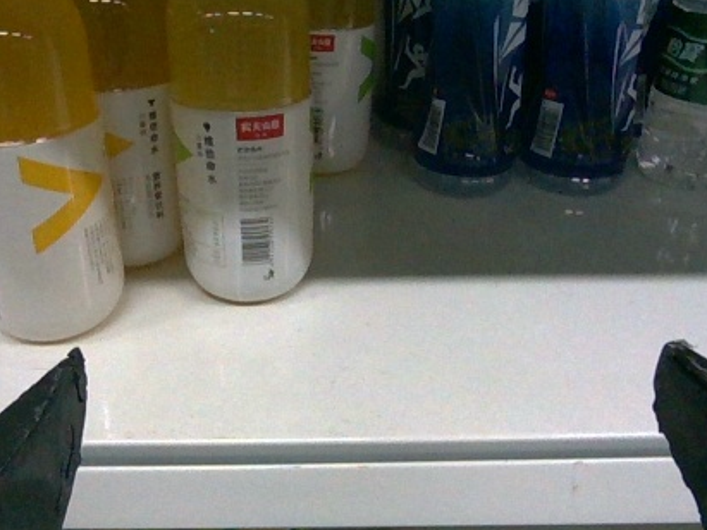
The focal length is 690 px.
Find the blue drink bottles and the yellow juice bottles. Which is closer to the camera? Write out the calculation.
Blue drink bottles: at (494, 18), depth ≈ 40.1 cm
Yellow juice bottles: at (238, 85), depth ≈ 29.5 cm
Compare the depths: 29.5 < 40.1
Answer: yellow juice bottles
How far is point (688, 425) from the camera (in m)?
0.09
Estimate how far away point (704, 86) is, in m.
0.41
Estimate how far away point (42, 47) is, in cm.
26.4
